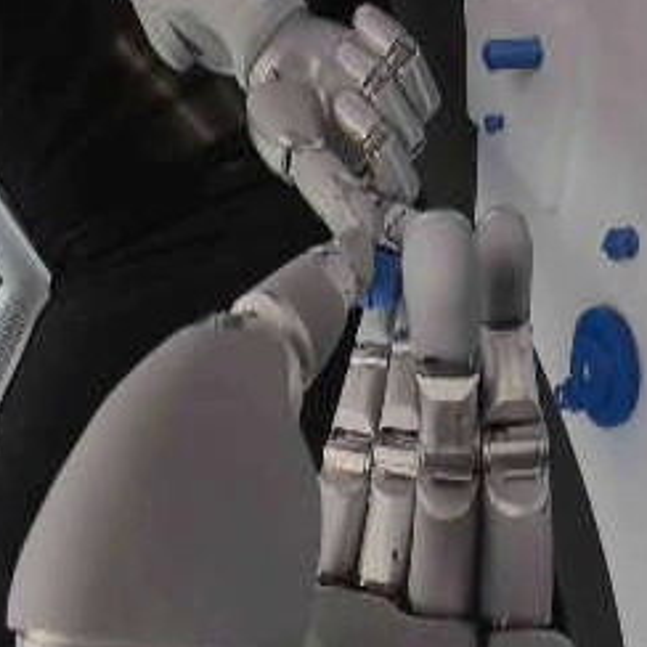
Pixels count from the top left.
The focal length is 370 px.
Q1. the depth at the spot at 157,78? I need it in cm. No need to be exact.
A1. 109 cm

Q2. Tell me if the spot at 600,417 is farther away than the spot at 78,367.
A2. no

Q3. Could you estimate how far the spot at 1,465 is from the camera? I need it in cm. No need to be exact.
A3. 101 cm

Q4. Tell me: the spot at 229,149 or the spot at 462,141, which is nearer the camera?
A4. the spot at 462,141

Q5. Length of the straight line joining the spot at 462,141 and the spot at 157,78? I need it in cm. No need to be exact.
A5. 114 cm

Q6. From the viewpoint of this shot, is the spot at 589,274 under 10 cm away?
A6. no

